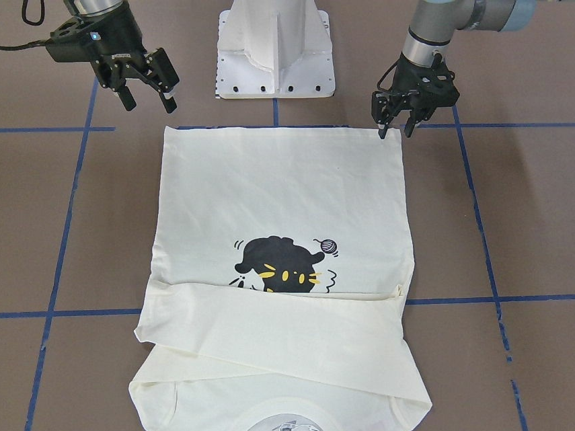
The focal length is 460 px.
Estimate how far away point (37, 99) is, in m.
1.008
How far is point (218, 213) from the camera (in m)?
0.907
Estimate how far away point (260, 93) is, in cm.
102.0
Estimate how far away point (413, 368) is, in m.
0.777
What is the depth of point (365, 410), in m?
0.764
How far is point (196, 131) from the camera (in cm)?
98.6
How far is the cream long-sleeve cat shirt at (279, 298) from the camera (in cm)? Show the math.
Endpoints: (149, 298), (409, 298)
Physical size: about 45.7 cm
Size in pixels = 409 - 149 = 260 px
Depth = focal length * physical size / size in pixels = 460 * 45.7 / 260 = 80.9 cm
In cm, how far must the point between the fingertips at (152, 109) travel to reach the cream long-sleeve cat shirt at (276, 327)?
43.5
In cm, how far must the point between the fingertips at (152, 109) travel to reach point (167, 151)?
15.2
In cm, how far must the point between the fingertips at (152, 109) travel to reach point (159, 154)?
16.6
